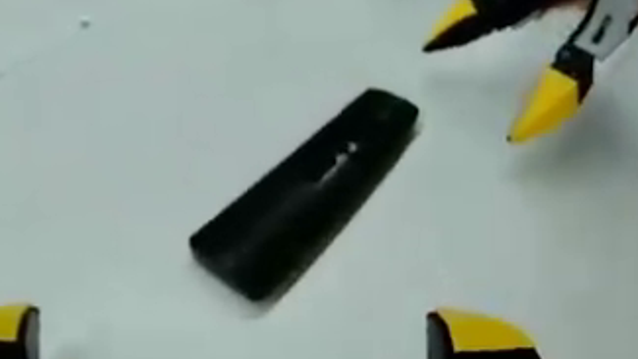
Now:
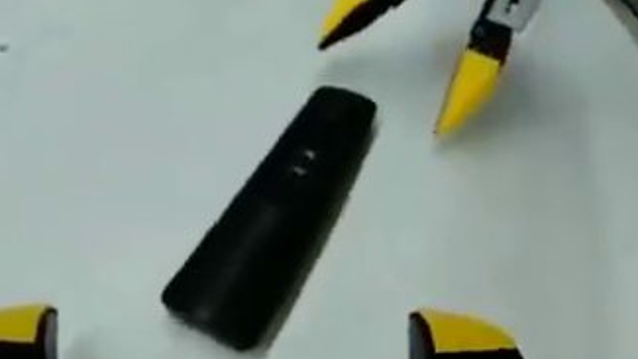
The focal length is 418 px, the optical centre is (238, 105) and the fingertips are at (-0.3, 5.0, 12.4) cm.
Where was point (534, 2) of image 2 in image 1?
[621, 37]
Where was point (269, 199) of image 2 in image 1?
[305, 176]
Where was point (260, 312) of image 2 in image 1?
[276, 270]
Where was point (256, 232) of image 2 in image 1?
[287, 200]
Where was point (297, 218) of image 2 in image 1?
[326, 196]
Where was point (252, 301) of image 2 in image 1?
[272, 257]
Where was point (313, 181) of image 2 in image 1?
[348, 168]
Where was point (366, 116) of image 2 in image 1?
[408, 119]
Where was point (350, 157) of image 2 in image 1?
[387, 153]
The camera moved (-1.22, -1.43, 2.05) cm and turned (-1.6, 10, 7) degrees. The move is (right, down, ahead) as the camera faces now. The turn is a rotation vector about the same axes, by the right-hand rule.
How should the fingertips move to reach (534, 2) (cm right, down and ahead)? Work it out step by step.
Same point in image 1: (621, 37)
Lens distortion: too large to triangulate
Depth: about 19.3 cm
Right of the camera: about 17.3 cm
Down from the camera: about -6.0 cm
From the fingertips = (right, down, depth) - fingertips = (17.3, -6.0, 19.3) - (-0.3, 5.0, 12.4) = (17.6, -11.0, 6.9) cm
Between the fingers? no
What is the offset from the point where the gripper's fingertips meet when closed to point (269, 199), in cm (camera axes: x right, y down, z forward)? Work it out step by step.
Same point in image 1: (305, 176)
Lens distortion: small
Corrected for the turn = (305, 176) rotated by (1.6, -10, -7) degrees = (239, 159)
Disparity in y = 159 - 199 = -40 px
Pixels from centre = 159 - 105 = 54 px
Depth = (focal length * move down - pixels from centre * move ahead) / disparity = (418 * (-1.43) - 54 * 2.05) / (-40) = (-597.74 - 110.7) / (-40) = -708.44 / (-40) = 17.7 cm
Right of the camera = (x - centre x) * depth / focal length = (269 - 238) * 17.7 / 418 = 1.3 cm
Down from the camera = (y - centre y) * depth / focal length = (199 - 105) * 17.7 / 418 = 4.0 cm
From the fingertips = (right, down, depth) - fingertips = (1.3, 4.0, 17.7) - (-0.3, 5.0, 12.4) = (1.6, -1.0, 5.3) cm
Between the fingers? no
